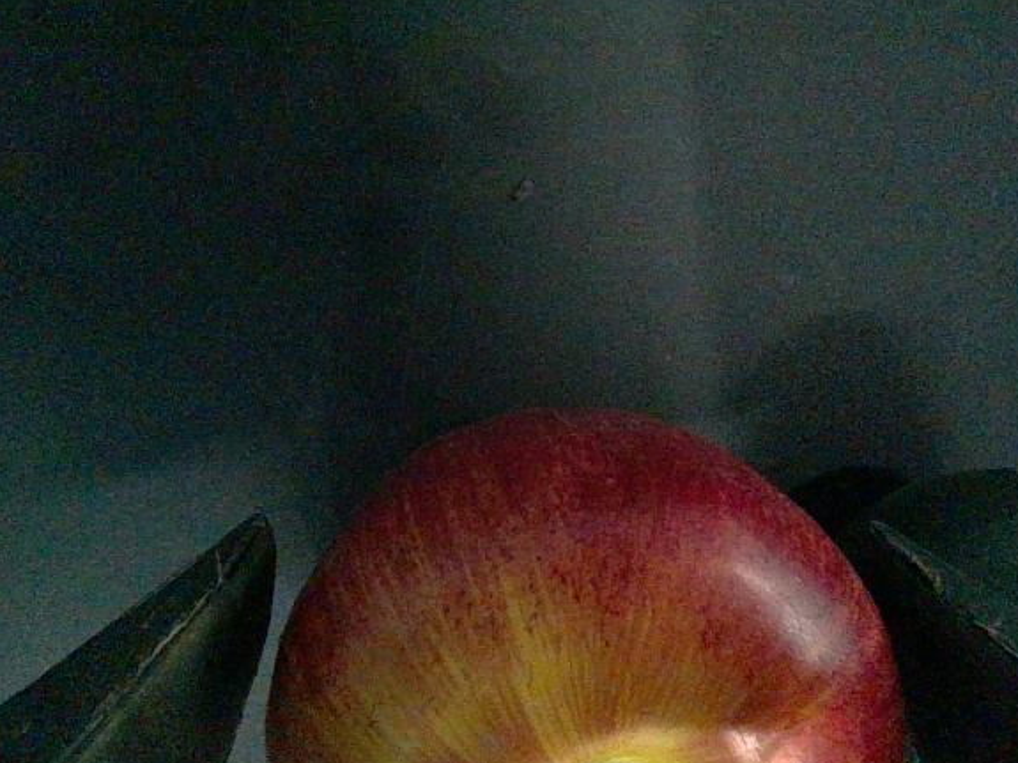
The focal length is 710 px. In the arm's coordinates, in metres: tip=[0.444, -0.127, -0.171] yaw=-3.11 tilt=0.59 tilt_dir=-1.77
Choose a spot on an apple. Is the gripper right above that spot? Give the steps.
Apple: pixel (574, 609)
Spot straight below the gripper: (562, 545)
Offset right in the picture ≈ -0.006 m
Offset up in the picture ≈ -0.002 m
Picture right, in the arm's axes = (cos(yaw), sin(yaw)) = (cos(-3.11), sin(-3.11)) = (-1.000, -0.032)
Picture up, in the arm's axes = (-sin(yaw), cos(yaw)) = (0.032, -1.000)
Move = offset right × picture right + offset up × picture up = -0.006 × (-1.000, -0.032) + (-0.002) × (0.032, -1.000) = (0.006, 0.002) m
Goal = tip + move = (0.444, -0.127) + (0.006, 0.002) = (0.450, -0.125) m
Length of the move = √(0.006² + 0.002²) = 0.006 m
Lined up (within 0.02 m)? 0.006 < 0.02, so yes
